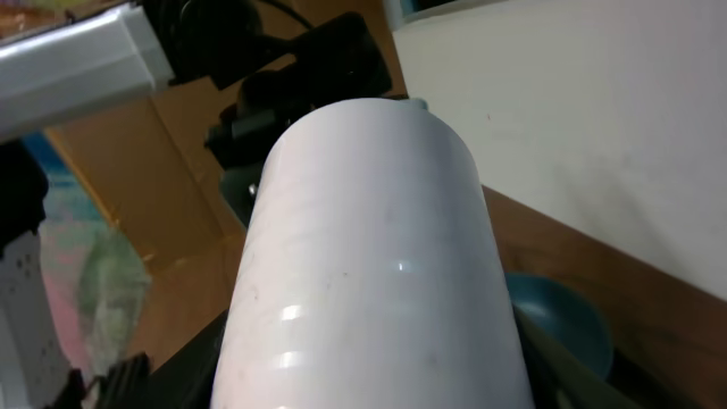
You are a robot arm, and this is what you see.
Depth check: is the surface at (685, 161) in front of the surface at (382, 76) from the camera's point of view?
no
Assess if the surface at (41, 161) is at a larger distance from the camera than the surface at (615, 208).
yes
what is distance of the surface at (456, 76) to the camera
Maybe 75.0 cm.
Depth estimate for the surface at (588, 272), please.
Depth: 51.3 cm.
Report the depth value at the surface at (349, 166).
Approximately 8.7 cm.
